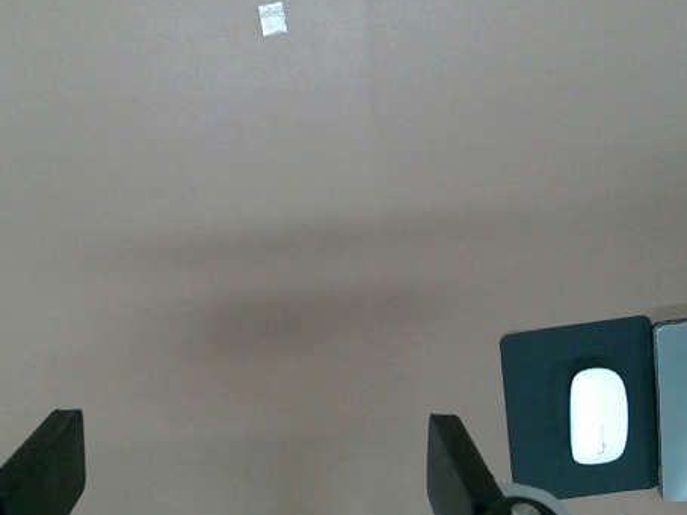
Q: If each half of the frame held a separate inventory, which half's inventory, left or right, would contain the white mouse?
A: Right
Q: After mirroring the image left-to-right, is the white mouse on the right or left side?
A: Left
